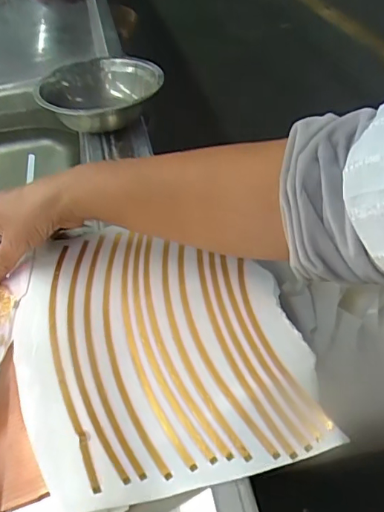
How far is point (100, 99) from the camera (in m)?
0.634
